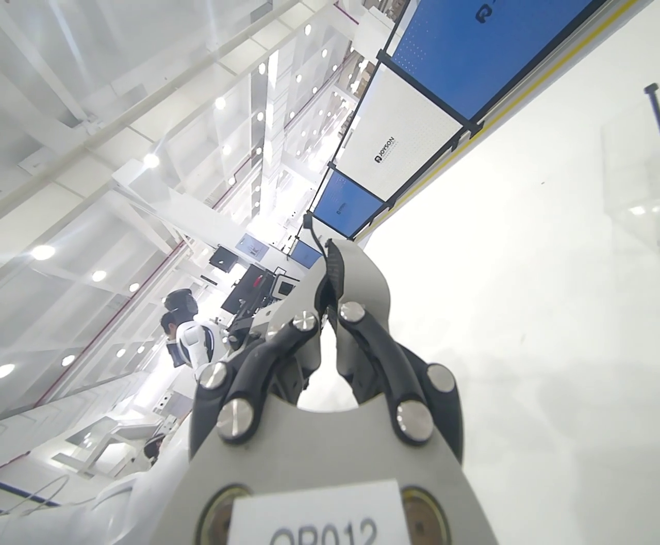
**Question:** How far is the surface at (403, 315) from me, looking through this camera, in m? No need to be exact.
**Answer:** 0.3

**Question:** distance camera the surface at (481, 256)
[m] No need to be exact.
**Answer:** 0.3

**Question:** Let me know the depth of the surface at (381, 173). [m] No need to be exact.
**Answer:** 3.0

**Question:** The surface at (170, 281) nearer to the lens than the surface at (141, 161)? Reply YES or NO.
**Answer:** NO

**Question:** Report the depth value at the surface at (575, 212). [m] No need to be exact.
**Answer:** 0.2

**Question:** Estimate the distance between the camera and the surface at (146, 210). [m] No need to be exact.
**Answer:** 5.6

